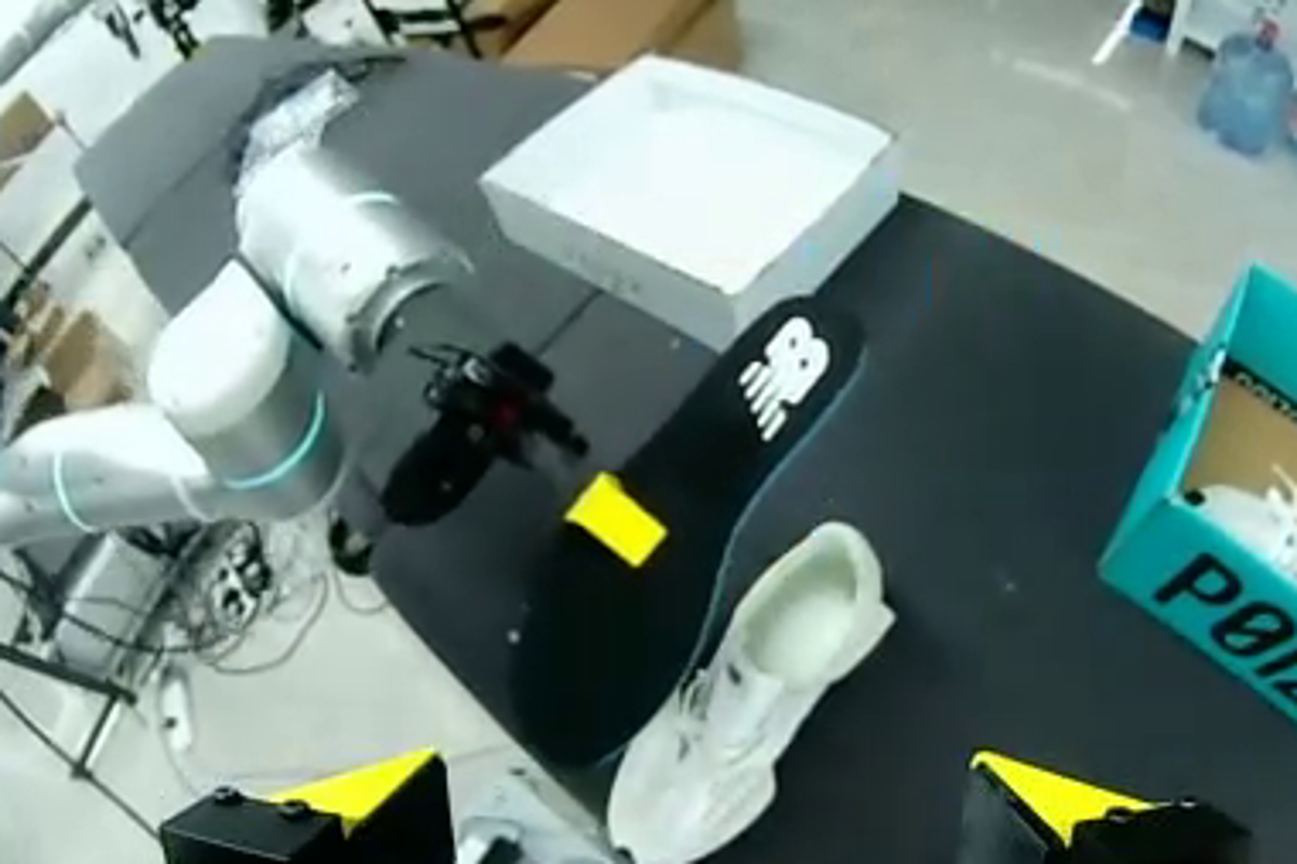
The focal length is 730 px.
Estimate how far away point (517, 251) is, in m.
0.822
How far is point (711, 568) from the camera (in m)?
0.322
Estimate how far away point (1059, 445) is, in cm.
61.1
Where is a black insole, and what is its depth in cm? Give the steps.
Position in the image: (612, 636)
Edges: (540, 751), (791, 301)
Size in the image = √((791 − 540)² + (751 − 301)²) = 515 px
Physical size ≈ 25.2 cm
Distance = focal length × physical size ÷ size in the image = 730 × 25.2 ÷ 515 = 35.7 cm
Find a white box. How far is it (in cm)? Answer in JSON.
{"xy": [701, 192], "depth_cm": 80.7}
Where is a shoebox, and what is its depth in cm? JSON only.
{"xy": [1288, 391], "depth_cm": 54.8}
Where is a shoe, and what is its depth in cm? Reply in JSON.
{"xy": [694, 780], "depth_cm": 45.9}
